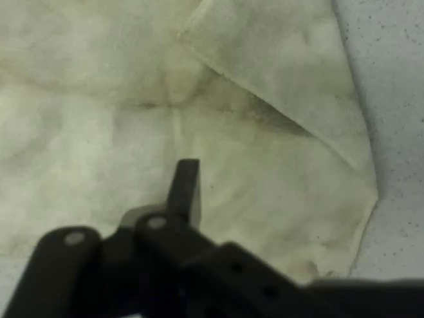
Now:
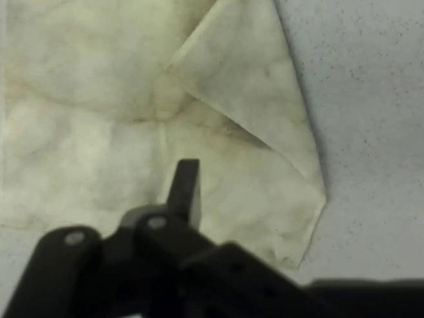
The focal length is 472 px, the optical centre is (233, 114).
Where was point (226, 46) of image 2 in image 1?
[255, 1]
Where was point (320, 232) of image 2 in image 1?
[370, 236]
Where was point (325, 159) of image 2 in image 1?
[375, 144]
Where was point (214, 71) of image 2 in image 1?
[240, 36]
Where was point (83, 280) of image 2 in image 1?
on the gripper
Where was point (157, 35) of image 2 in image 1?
out of view
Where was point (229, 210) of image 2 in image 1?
[260, 215]
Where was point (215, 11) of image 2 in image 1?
out of view
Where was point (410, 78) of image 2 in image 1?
out of view
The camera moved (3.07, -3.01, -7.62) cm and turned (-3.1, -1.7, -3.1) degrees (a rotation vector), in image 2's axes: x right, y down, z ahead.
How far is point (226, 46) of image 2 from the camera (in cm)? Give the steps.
In image 1: (255, 1)
Lens distortion: small
Without the rotation = (255, 1) rotated by (3.1, 1.7, 3.1) degrees = (276, -25)
Shift in y = -25 - 46 = -71 px
Pixels from centre = -25 - 114 = -139 px
Depth = (focal length * move down - pixels from centre * move ahead) / shift = (472 * (-3.01) - (-139) * (-7.62)) / (-71) = (-1420.72 - 1059.18) / (-71) = -2479.9 / (-71) = 34.9 cm
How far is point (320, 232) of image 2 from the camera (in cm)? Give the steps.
In image 1: (370, 236)
Lens distortion: small
Without the rotation = (370, 236) rotated by (3.1, 1.7, 3.1) degrees = (377, 218)
Shift in x = 377 - 320 = 57 px
Pixels from centre = 377 - 233 = 144 px
Depth = (focal length * move right - pixels from centre * move ahead) / shift = (472 * 3.07 - 144 * (-7.62)) / 57 = (1449.04 - (-1097.28)) / 57 = 2546.32 / 57 = 44.7 cm
